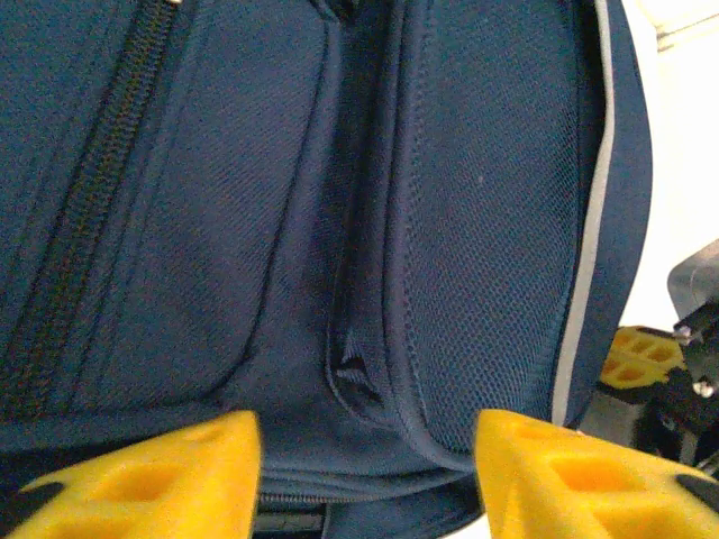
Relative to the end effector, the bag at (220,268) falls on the left.
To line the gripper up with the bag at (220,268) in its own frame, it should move 3.1 cm to the left and 3.1 cm up.
